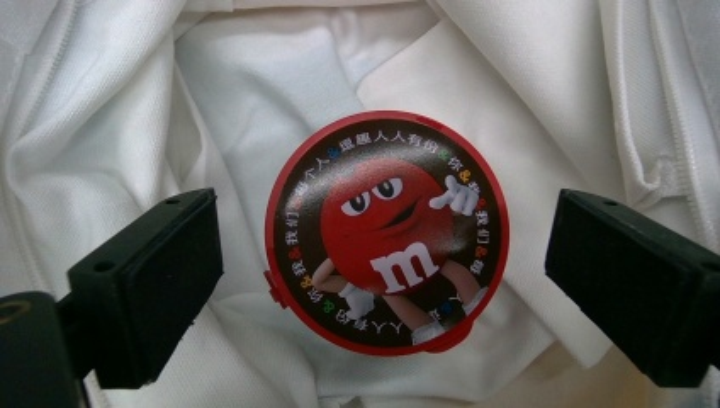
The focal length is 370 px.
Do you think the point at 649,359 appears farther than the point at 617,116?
No

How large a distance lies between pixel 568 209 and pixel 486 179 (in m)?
0.020

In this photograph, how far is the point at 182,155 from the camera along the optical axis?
156mm

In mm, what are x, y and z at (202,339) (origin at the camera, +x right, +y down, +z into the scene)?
(-47, 40, 109)

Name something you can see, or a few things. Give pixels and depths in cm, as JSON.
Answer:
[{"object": "round red tin", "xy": [388, 232], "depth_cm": 9.3}]

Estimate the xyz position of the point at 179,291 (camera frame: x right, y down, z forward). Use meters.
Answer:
(-0.038, 0.018, 0.077)

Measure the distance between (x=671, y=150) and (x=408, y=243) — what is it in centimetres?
8.6

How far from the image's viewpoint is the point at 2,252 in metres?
0.104

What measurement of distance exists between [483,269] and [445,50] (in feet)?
0.384

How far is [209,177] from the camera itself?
162 millimetres

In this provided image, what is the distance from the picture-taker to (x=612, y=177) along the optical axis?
5.84 inches

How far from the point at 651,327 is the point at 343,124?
0.079 meters

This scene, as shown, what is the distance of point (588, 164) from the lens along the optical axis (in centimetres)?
15.1

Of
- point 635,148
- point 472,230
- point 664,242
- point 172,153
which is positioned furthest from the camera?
point 172,153

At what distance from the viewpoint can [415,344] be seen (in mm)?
93

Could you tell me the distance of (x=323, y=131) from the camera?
98 millimetres

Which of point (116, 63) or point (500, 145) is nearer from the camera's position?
point (116, 63)

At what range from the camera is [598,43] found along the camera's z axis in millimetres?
140
